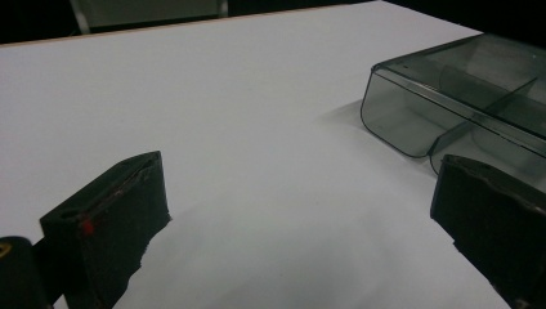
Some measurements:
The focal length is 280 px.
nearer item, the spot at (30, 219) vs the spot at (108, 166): spot at (30, 219)
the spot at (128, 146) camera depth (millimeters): 188
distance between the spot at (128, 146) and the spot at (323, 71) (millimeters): 206
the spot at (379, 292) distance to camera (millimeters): 126
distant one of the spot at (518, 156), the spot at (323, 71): spot at (323, 71)
